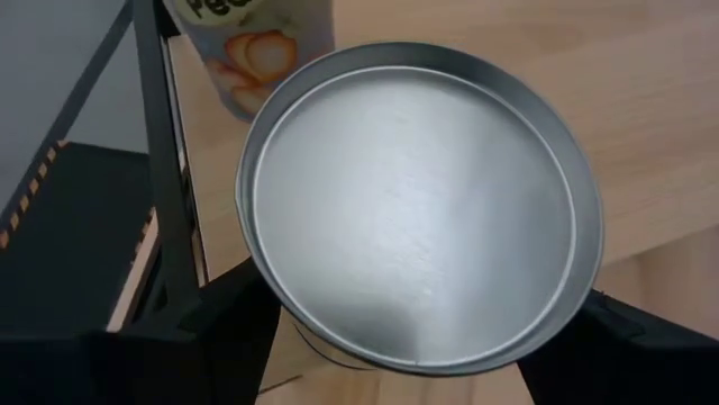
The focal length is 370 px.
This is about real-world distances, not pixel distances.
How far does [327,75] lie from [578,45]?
196 mm

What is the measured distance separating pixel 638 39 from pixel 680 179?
90 mm

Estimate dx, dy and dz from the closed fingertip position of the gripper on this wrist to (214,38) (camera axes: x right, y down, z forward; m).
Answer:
(-0.066, -0.082, 0.027)

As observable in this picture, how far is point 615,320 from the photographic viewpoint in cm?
6.5

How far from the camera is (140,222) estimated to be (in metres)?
1.217

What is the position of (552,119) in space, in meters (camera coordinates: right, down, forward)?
(0.040, -0.018, 0.077)

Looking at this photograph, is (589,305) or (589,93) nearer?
(589,305)

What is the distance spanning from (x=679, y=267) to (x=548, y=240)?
1.118ft

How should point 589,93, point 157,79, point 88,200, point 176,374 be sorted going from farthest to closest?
point 88,200 → point 589,93 → point 157,79 → point 176,374

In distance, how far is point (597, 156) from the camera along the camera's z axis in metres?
0.181

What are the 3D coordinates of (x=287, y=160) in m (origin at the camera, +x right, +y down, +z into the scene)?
(-0.015, -0.009, 0.072)

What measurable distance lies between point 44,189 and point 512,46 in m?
1.592

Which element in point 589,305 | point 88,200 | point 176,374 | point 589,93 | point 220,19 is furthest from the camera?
point 88,200

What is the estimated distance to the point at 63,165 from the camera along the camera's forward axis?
129.2cm

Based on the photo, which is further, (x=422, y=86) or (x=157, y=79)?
(x=157, y=79)

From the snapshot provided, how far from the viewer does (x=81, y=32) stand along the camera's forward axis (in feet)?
5.126

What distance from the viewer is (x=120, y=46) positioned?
152.6cm

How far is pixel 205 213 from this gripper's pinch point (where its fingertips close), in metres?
0.104

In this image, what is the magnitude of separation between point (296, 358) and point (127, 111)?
1.594 metres

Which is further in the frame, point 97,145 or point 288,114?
point 97,145

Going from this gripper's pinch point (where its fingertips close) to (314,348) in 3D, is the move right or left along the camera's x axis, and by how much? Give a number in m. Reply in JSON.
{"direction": "left", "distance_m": 0.029}

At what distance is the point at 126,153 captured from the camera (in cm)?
131.3

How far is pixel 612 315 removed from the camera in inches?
2.63

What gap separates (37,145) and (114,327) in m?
1.489

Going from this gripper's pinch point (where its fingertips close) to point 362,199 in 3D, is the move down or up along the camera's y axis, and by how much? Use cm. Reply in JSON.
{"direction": "up", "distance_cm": 2.0}

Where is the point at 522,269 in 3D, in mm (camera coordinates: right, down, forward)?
(30, 12, 67)

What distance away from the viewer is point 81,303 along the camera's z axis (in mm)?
1112
